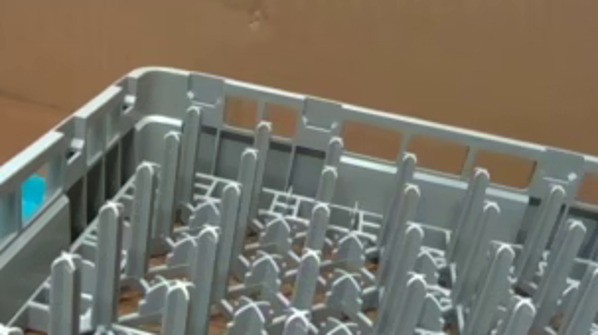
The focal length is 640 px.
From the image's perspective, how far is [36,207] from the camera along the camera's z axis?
36.7 cm

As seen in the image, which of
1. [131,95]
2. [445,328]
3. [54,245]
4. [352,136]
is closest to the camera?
[54,245]

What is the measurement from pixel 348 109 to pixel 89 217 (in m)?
0.206

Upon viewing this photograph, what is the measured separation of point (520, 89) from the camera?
55.8cm

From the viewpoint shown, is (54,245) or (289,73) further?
(289,73)

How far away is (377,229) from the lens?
0.507m

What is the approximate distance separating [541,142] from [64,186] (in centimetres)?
40.1

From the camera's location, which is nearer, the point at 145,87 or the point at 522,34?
the point at 145,87

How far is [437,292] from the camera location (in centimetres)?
44.8

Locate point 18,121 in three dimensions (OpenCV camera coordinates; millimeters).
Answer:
(-275, -46, 613)

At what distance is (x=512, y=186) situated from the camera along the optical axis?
1.665ft

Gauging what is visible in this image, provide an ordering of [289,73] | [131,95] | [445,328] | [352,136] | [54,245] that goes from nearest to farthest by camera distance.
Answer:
[54,245] → [445,328] → [131,95] → [352,136] → [289,73]

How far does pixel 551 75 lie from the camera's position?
0.549m

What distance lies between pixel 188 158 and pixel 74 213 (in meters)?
0.117

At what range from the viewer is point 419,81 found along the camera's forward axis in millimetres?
572

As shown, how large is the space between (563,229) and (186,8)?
37.0 cm

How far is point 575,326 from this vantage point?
37.5 cm

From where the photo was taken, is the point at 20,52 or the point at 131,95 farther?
the point at 20,52

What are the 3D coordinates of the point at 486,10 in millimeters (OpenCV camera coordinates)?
(155, -130, 542)

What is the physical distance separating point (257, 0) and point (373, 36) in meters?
0.109

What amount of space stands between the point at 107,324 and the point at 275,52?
0.319 metres

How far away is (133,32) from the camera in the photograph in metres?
0.607

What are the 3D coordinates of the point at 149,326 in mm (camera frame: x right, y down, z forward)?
(-86, 91, 363)
